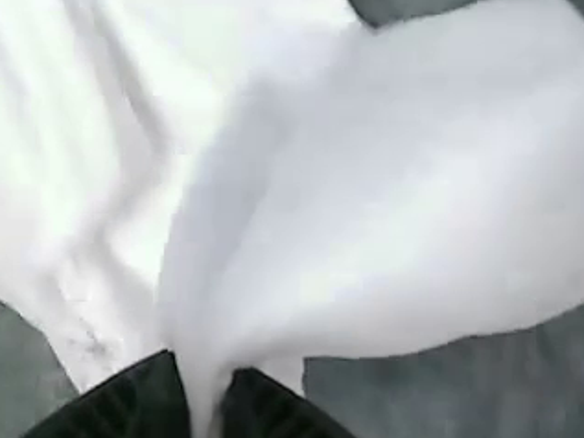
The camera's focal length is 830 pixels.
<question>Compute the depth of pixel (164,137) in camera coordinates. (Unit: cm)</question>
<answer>Approximately 21.6 centimetres.</answer>
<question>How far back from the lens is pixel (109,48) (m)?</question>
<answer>Somewhere near 0.218 metres.</answer>
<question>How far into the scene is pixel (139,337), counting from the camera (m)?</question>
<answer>That's 0.219 metres.</answer>
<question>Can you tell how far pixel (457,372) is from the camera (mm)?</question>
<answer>Pixel (457,372) sits about 262 millimetres away.</answer>
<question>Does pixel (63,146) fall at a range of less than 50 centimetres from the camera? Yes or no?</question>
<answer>Yes</answer>
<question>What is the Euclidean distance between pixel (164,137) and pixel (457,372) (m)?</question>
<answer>Roughly 0.118 metres in a straight line.</answer>
